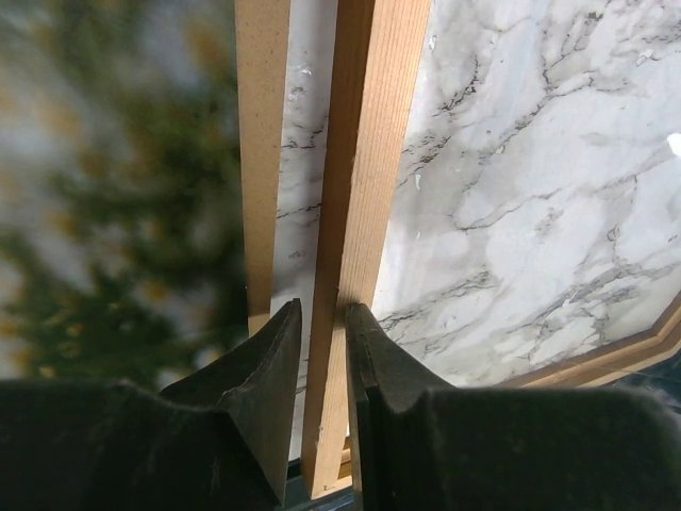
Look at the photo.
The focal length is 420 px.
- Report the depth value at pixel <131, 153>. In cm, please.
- Around 10.2 centimeters.
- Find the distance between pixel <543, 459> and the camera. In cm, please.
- Roughly 3.0 centimeters.
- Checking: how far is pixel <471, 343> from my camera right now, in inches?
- About 9.5 inches.
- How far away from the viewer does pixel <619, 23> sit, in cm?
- About 14.6 centimeters.
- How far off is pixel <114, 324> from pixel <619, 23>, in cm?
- Approximately 19.9 centimeters.
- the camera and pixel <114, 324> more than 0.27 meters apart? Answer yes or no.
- no
